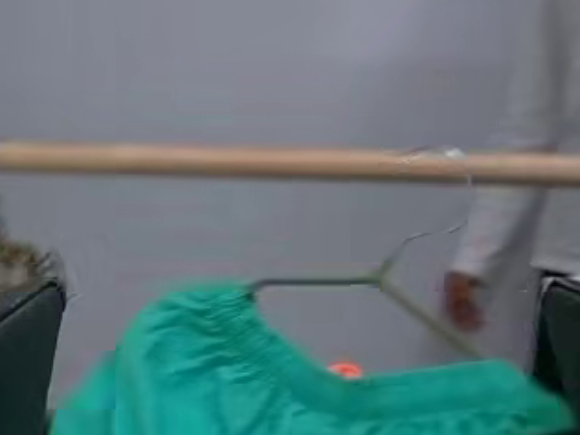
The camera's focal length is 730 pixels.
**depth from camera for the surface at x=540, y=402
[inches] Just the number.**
15.9

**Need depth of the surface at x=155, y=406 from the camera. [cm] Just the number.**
40.5

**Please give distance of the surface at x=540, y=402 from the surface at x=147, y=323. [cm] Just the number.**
23.2

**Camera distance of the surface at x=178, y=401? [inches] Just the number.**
16.2

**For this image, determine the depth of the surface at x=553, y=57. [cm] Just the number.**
102.1

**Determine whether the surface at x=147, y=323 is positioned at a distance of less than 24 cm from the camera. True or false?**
false

